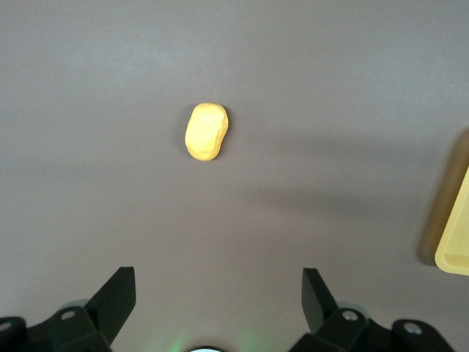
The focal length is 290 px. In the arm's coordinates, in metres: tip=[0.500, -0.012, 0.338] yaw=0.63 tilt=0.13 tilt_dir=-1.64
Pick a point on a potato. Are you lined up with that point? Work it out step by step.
Potato: pixel (206, 131)
Where the gripper would land: (247, 177)
Error right in the picture: about -0.060 m
Error up in the picture: about 0.082 m
Picture right, in the arm's axes = (cos(yaw), sin(yaw)) = (cos(0.63), sin(0.63)) = (0.808, 0.589)
Picture up, in the arm's axes = (-sin(yaw), cos(yaw)) = (-0.589, 0.808)
Move = error right * picture right + error up * picture up = -0.060 * (0.808, 0.589) + 0.082 * (-0.589, 0.808) = (-0.097, 0.031) m
New position = tip + move = (0.500, -0.012) + (-0.097, 0.031) = (0.403, 0.019) m
Length of the move = sqrt((-0.097)^2 + 0.031^2) = 0.102 m
Lined up (within 0.02 m)? 0.102 >= 0.02, so no
